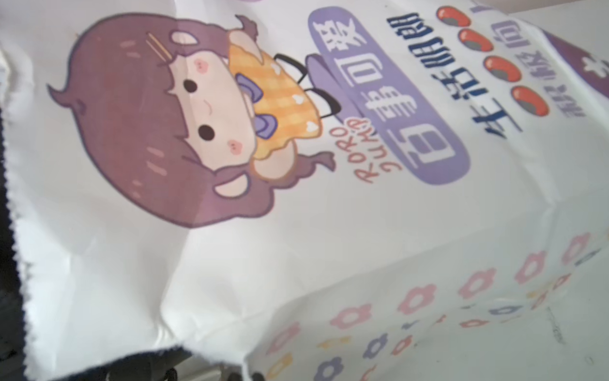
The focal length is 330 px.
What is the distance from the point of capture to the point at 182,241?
7.0cm

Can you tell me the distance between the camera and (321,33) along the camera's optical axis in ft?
0.50

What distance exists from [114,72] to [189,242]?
0.06 m

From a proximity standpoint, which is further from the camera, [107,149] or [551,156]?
[551,156]

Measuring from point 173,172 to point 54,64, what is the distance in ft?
0.15

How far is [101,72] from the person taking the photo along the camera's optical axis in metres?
0.09

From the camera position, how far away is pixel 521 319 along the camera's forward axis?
236mm

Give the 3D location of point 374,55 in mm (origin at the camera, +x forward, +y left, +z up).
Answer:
(154, -29, 55)

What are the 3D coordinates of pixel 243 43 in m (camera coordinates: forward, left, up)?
(0.128, 0.025, 0.054)

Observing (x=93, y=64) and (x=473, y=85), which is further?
(x=473, y=85)

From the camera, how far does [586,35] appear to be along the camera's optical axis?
16.49 inches

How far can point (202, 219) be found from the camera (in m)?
0.07

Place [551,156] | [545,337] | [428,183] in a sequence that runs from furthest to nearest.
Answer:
[545,337], [551,156], [428,183]

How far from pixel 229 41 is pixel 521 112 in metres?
0.12

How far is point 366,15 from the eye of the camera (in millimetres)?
171

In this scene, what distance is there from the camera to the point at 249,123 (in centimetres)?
10.8

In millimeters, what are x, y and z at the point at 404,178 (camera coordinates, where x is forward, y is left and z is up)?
(116, -32, 3)

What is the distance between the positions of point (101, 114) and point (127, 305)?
50 mm

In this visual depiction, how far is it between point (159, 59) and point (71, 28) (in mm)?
26

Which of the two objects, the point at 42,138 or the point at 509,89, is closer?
the point at 42,138

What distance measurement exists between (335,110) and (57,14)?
0.10 meters

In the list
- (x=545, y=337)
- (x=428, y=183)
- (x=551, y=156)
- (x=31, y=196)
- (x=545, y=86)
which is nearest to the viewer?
(x=31, y=196)

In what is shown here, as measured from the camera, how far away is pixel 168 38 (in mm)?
108
